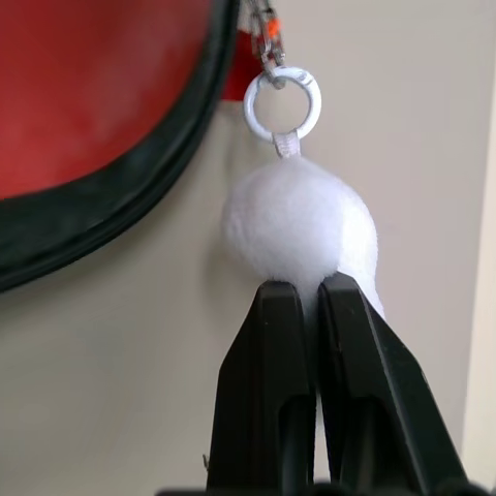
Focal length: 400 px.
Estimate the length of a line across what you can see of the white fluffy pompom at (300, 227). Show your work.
Actual size ≈ 4.3 cm
Opposite edges: (240, 181), (374, 285)
Apparent size = √((374 − 240)² + (285 − 181)²) = 170 px
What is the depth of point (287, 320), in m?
0.072
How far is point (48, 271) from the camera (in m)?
0.112
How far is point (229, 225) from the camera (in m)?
0.101
